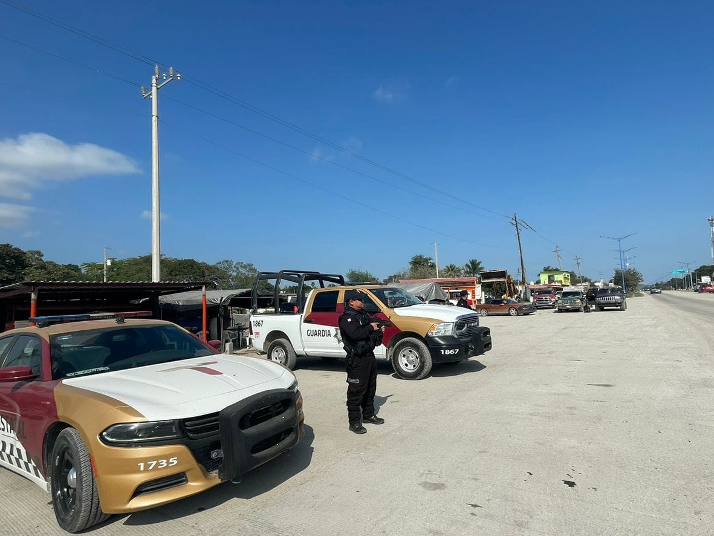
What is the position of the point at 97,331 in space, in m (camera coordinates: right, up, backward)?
(-2.53, -0.64, -4.89)

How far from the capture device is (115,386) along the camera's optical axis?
3.97m

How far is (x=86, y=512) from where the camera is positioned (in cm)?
358

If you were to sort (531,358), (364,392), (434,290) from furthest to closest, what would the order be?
1. (434,290)
2. (531,358)
3. (364,392)

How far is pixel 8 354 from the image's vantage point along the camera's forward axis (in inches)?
197

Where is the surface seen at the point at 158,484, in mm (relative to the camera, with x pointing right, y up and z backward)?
(-1402, -1550, -3494)

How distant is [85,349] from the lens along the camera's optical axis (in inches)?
184

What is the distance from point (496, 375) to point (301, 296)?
4.80 meters

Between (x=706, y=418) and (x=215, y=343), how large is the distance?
13.7 m

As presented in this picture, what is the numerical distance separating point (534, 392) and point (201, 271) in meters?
57.8

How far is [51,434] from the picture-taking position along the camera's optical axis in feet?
13.1

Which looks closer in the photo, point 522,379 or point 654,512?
point 654,512

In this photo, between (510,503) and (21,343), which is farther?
(21,343)

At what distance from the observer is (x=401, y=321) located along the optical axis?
8853mm

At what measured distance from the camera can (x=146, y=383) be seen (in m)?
4.05

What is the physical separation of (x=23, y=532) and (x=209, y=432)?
1626mm

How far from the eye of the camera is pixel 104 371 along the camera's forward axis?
445 centimetres

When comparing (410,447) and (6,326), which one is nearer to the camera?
(410,447)

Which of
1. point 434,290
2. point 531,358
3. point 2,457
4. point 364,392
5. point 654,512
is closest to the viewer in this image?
point 654,512

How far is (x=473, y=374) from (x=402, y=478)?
5.12 m

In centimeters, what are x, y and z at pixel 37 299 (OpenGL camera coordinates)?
(-739, -76, -1168)

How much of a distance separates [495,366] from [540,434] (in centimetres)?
484

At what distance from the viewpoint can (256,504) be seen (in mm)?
3923
